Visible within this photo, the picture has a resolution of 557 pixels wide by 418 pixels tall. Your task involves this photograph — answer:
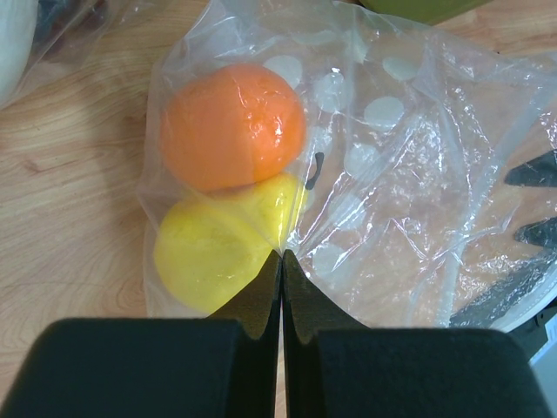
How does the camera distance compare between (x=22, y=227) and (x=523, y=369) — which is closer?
(x=523, y=369)

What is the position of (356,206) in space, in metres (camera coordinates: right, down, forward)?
(0.060, -0.004, 0.284)

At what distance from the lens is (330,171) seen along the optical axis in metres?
0.268

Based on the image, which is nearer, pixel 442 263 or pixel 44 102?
pixel 44 102

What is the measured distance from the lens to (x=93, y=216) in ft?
0.670

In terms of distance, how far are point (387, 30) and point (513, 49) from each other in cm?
19.5

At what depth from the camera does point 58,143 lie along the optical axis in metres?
0.194

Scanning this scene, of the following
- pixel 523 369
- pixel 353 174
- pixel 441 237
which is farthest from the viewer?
pixel 441 237

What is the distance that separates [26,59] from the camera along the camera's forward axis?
0.432 ft

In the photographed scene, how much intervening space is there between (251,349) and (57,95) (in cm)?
21.2

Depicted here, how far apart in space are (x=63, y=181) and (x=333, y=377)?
0.215 metres

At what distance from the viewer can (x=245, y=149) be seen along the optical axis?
0.526 feet

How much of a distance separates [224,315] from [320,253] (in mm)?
194

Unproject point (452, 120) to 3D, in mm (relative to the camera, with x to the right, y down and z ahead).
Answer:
(165, -89, 330)

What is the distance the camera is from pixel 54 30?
14.8 cm

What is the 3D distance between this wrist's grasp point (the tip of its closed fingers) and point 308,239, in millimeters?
111

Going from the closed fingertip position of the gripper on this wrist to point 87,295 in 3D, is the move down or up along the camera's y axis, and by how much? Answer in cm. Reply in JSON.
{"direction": "down", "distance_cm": 3.1}

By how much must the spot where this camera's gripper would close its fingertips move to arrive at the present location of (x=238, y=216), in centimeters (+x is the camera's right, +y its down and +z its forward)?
(-2.2, -1.8, 2.2)

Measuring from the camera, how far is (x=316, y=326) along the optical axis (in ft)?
0.237

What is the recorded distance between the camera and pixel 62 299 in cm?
20.0

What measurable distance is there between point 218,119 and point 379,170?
6.94 inches

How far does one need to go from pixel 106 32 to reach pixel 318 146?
15.5cm

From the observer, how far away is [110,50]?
203 millimetres

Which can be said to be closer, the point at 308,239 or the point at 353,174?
the point at 308,239

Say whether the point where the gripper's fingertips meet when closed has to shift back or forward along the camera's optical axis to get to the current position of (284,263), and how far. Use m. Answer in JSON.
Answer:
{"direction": "back", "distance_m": 0.026}

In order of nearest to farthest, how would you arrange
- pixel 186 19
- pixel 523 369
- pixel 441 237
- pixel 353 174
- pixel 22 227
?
1. pixel 523 369
2. pixel 22 227
3. pixel 186 19
4. pixel 353 174
5. pixel 441 237

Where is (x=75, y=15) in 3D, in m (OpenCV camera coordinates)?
(-0.100, -0.094, 0.160)
